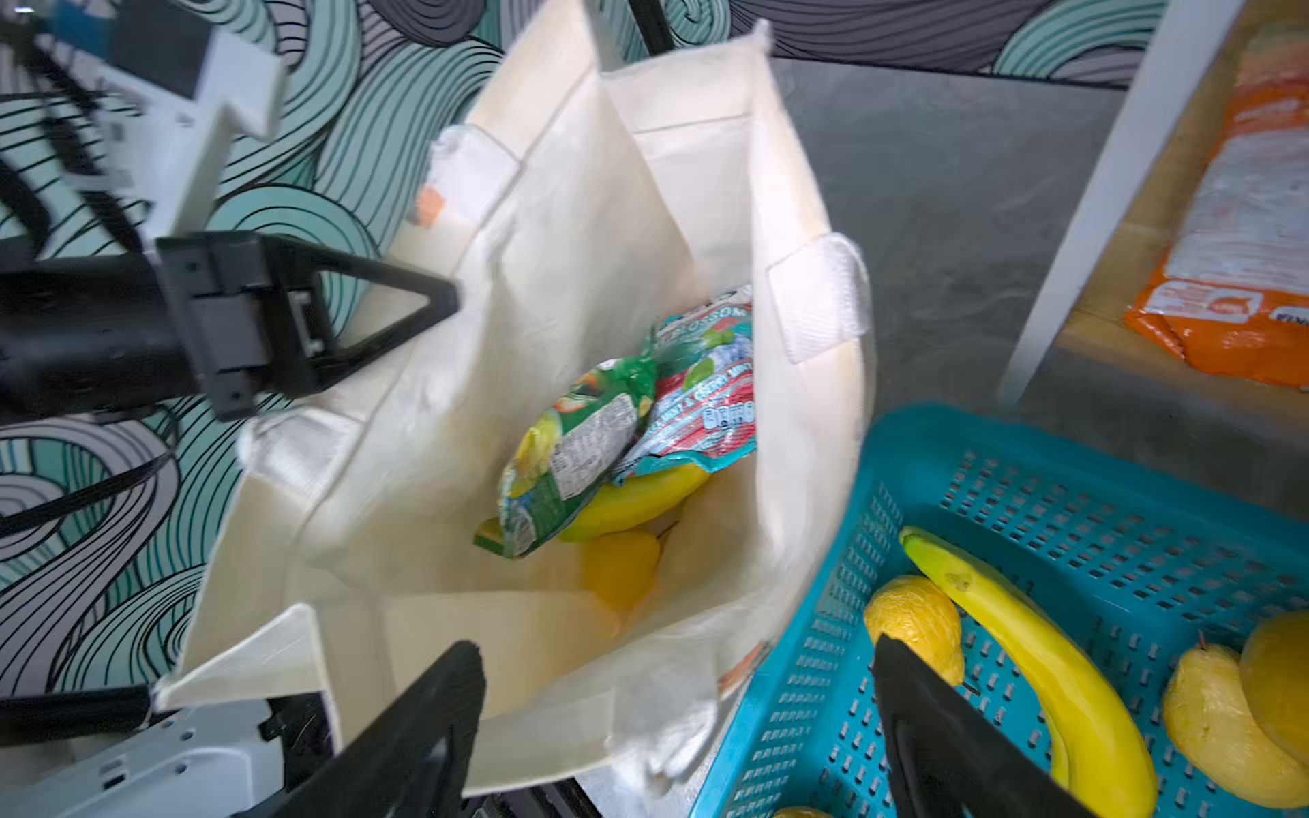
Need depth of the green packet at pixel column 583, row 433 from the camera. Depth: 26.4 centimeters.
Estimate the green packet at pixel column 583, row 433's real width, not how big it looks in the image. Around 5.4 centimeters, I'd say.
